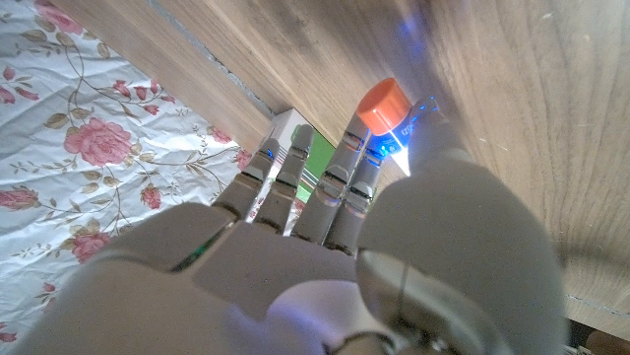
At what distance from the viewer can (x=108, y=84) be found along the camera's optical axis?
1.302ft

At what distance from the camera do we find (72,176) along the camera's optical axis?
37.7cm

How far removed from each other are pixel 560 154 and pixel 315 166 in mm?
225

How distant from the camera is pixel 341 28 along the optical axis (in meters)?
0.154

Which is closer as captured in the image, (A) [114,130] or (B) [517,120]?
(B) [517,120]

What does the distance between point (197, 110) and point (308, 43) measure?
0.377m

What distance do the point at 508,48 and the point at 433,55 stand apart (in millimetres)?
37

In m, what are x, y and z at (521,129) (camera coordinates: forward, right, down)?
(0.157, 0.144, -0.036)

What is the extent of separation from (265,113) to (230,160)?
25.5cm

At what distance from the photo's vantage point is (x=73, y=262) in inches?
15.21

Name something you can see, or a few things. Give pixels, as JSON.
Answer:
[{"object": "orange cap", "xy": [382, 104]}]

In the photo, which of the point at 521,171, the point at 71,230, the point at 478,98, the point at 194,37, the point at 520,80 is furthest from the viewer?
the point at 71,230

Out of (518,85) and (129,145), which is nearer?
(518,85)

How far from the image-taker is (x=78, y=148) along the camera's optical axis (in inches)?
14.83

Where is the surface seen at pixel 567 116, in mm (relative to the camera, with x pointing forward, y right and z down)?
(135, 152, -39)

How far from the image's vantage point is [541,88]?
0.419ft

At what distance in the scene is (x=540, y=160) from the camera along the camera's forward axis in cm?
17.1

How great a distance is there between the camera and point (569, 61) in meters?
0.112
